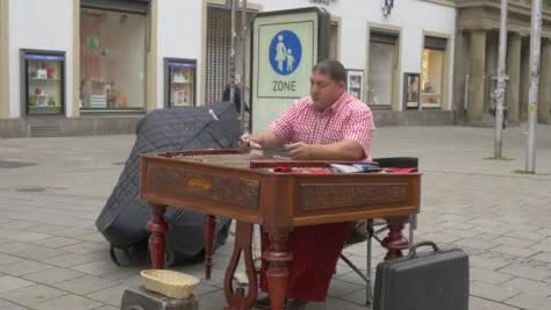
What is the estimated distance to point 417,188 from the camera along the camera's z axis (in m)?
3.84

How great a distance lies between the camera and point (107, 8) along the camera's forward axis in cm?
1842

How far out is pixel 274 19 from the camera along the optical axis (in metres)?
6.44

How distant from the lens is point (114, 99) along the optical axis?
1969 centimetres

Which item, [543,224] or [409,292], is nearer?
[409,292]

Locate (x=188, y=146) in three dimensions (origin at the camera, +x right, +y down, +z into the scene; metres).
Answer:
(-0.61, -0.06, 5.23)

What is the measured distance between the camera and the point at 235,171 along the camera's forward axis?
11.3ft

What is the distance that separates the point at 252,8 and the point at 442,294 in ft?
61.9

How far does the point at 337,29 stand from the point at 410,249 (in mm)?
22061

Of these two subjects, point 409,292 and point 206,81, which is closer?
point 409,292

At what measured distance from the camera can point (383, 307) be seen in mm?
3587

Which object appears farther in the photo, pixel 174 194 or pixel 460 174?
pixel 460 174

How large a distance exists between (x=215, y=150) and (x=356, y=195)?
3.83ft

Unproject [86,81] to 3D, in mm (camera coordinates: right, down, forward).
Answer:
(-4873, -1889, 19019)

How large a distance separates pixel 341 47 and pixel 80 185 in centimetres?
1702

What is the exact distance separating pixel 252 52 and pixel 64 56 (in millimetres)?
11885

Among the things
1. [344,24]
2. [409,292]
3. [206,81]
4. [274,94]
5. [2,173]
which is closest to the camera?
[409,292]

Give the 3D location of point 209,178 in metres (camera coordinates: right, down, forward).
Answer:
(-0.32, 0.11, 3.60)

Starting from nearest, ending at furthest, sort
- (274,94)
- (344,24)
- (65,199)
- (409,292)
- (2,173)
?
(409,292) → (274,94) → (65,199) → (2,173) → (344,24)

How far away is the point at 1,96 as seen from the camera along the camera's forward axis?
1645 cm

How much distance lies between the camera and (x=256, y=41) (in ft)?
22.0

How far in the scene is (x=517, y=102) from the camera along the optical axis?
33.7m

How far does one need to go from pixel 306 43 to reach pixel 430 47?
2477 cm
